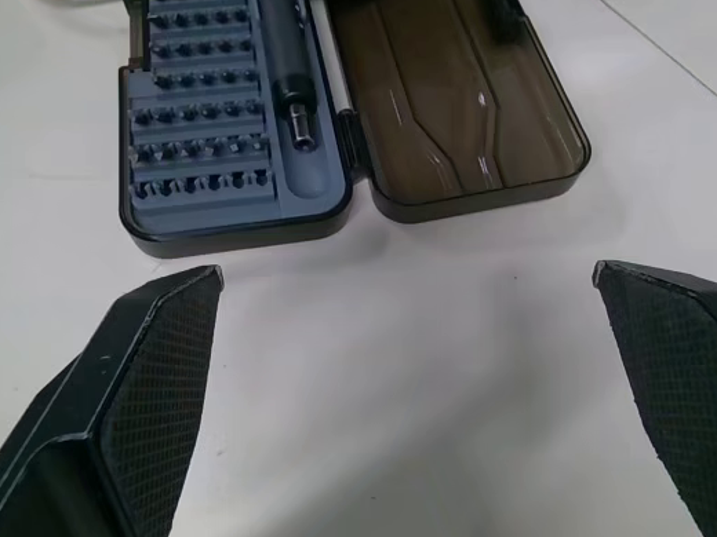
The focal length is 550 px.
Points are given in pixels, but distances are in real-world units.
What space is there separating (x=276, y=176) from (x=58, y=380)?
134 mm

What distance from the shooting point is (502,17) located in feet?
0.79

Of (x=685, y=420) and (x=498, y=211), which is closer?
(x=685, y=420)

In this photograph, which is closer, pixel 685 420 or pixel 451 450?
pixel 685 420

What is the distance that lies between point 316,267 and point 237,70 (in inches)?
3.31

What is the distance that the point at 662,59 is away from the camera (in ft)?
0.87

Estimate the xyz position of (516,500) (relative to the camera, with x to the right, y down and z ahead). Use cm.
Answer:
(4.7, 6.9, 16.4)

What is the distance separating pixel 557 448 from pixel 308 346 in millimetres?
83

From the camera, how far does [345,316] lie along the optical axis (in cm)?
18.4

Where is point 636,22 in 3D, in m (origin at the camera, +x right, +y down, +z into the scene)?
(0.140, -0.124, 0.276)

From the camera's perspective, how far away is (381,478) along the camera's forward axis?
0.539ft

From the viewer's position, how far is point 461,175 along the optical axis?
0.672 ft

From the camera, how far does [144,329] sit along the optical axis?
0.07m

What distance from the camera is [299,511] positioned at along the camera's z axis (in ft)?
0.52

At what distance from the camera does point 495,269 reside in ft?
0.65

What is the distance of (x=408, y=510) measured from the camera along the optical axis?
0.530 ft

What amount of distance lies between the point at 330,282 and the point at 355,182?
0.04 meters

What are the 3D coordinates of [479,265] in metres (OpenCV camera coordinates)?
(0.043, -0.001, 0.199)

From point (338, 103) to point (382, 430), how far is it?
0.407 ft

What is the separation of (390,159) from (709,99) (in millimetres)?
161

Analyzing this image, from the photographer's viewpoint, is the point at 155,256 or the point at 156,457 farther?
the point at 155,256
